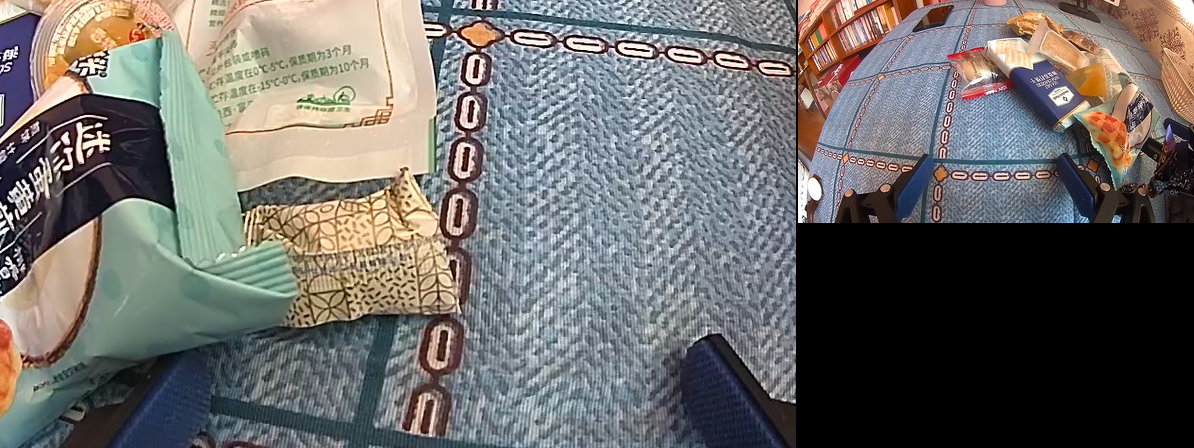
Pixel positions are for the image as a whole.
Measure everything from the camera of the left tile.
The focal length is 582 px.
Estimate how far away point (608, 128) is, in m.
0.146
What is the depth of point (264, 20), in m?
0.143
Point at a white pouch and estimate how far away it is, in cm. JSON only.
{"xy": [317, 48], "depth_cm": 14.2}
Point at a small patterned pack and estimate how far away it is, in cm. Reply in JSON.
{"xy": [365, 261], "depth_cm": 10.8}
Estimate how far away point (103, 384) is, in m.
0.101
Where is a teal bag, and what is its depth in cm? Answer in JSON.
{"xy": [72, 218], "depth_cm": 8.6}
